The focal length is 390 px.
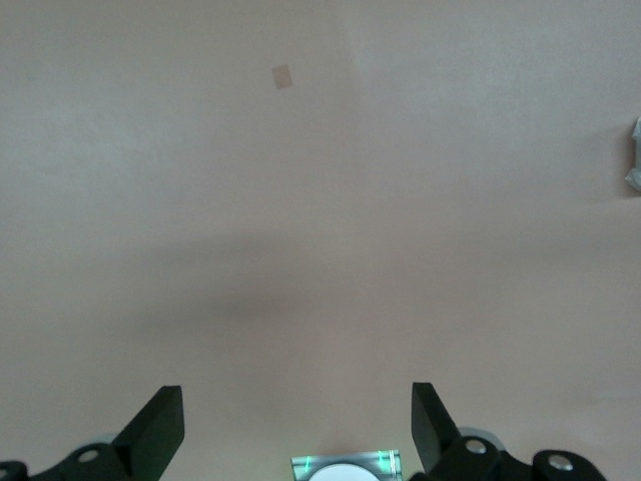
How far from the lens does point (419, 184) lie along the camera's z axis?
0.57 metres

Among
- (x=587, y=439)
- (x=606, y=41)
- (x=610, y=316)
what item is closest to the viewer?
(x=606, y=41)

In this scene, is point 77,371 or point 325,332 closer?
point 325,332

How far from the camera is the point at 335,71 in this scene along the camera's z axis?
0.54 metres

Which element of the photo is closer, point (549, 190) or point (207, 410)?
point (549, 190)

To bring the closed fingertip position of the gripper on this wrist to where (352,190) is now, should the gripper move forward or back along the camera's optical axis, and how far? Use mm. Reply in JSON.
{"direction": "forward", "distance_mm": 409}

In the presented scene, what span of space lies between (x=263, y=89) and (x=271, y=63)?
1.43 inches

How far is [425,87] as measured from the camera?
1.755ft

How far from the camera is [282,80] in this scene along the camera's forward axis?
1.782 feet

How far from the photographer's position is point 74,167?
0.59 meters

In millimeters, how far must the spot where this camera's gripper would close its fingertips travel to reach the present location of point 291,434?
578

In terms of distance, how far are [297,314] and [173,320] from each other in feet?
0.68

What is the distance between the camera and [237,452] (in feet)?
2.26

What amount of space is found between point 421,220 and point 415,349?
209 millimetres

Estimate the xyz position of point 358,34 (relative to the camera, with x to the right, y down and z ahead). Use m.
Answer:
(0.047, -0.286, 0.524)

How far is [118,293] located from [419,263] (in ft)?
1.59

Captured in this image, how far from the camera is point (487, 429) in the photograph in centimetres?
65.1

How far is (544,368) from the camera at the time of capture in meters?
0.62

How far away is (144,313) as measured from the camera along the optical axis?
2.089 ft

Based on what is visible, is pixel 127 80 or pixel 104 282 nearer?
pixel 127 80

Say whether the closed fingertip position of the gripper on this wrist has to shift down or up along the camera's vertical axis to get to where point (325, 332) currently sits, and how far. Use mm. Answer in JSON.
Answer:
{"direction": "down", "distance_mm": 78}

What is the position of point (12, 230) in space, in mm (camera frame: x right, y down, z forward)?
(-499, -22, 617)

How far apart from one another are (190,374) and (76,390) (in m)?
0.21

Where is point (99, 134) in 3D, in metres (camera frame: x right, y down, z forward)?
(-0.334, -0.164, 0.574)

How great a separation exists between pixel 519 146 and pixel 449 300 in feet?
0.81

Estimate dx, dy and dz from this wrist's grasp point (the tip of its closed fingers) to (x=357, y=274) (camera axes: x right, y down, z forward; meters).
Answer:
(0.062, -0.017, 0.437)

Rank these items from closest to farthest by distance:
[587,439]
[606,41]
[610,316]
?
[606,41] → [610,316] → [587,439]
